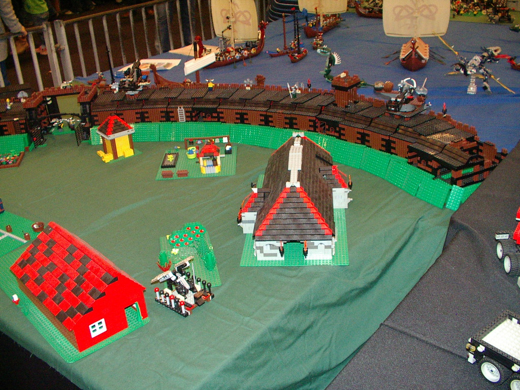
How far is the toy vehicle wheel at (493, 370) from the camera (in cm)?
83.4
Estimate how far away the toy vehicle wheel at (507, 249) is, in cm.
111.4
